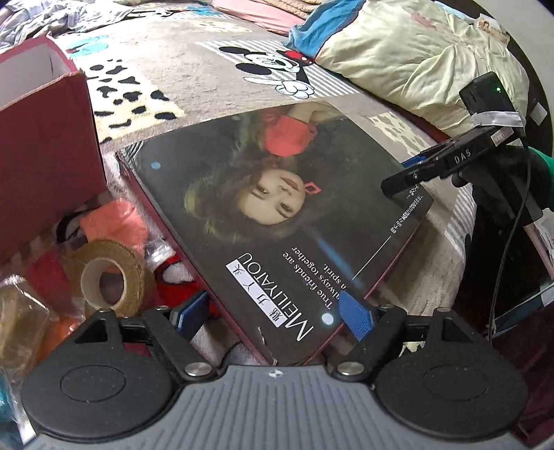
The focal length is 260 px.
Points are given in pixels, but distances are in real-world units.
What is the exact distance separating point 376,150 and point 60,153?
318 mm

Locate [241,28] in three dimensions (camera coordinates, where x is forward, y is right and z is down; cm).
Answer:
(57.3, -9.6, -58.0)

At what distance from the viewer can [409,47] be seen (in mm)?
426

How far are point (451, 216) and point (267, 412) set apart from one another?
403 millimetres

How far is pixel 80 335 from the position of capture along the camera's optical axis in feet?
0.219

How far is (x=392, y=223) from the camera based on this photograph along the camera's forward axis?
220 mm

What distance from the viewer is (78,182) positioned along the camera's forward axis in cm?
14.9

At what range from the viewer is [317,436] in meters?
0.038

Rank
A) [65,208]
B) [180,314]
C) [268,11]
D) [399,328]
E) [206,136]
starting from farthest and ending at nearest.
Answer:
[268,11] > [206,136] > [65,208] > [180,314] > [399,328]

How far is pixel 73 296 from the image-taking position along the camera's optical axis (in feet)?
0.333

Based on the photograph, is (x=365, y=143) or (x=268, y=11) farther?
(x=268, y=11)

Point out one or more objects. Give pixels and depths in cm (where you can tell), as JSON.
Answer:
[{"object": "large flat box", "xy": [277, 215], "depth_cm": 18.3}, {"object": "open red cardboard box", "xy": [45, 138]}, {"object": "Mickey Mouse blanket", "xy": [215, 80], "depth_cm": 33.6}, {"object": "pale quilt", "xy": [416, 52], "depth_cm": 42.6}, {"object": "gold tape roll", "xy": [111, 273], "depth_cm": 11.5}]

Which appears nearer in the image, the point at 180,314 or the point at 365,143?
the point at 180,314

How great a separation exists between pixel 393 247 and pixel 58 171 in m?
0.263

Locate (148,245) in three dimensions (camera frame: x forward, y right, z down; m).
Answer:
(0.151, -0.081, 0.009)

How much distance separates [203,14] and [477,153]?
0.927 metres

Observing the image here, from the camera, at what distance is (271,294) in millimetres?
147

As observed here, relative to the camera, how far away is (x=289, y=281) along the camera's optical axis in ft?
0.511
